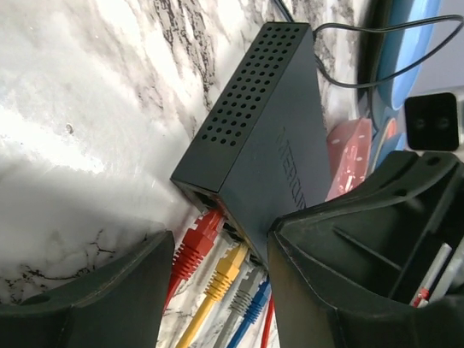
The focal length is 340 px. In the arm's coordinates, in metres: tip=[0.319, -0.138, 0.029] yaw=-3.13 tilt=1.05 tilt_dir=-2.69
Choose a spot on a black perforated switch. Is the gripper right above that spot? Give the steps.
Black perforated switch: at (255, 161)
Spot straight below the gripper: (203, 238)
Offset right in the picture ≈ 0.025 m
Offset up in the picture ≈ 0.031 m
Picture right, in the arm's axes = (cos(yaw), sin(yaw)) = (cos(-3.13), sin(-3.13)) = (-1.000, -0.012)
Picture up, in the arm's axes = (-sin(yaw), cos(yaw)) = (0.012, -1.000)
Move = offset right · picture right + offset up · picture up = 0.025 · (-1.000, -0.012) + 0.031 · (0.012, -1.000) = (-0.025, -0.031) m
New position = tip + move = (0.319, -0.138) + (-0.025, -0.031) = (0.294, -0.169) m
Distance to move = √((-0.025)² + (-0.031)²) = 0.040 m
Lined up (within 0.02 m)? 0.040 ≥ 0.02, so no
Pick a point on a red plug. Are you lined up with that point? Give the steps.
Red plug: at (198, 242)
Spot straight below the gripper: (203, 238)
Offset right in the picture ≈ -0.003 m
Offset up in the picture ≈ -0.001 m
Picture right, in the arm's axes = (cos(yaw), sin(yaw)) = (cos(-3.13), sin(-3.13)) = (-1.000, -0.012)
Picture up, in the arm's axes = (-sin(yaw), cos(yaw)) = (0.012, -1.000)
Move = offset right · picture right + offset up · picture up = -0.003 · (-1.000, -0.012) + (-0.001) · (0.012, -1.000) = (0.003, 0.001) m
New position = tip + move = (0.319, -0.138) + (0.003, 0.001) = (0.322, -0.137) m
Distance to move = √(0.003² + 0.001²) = 0.003 m
Lined up (within 0.02 m)? 0.003 < 0.02, so yes
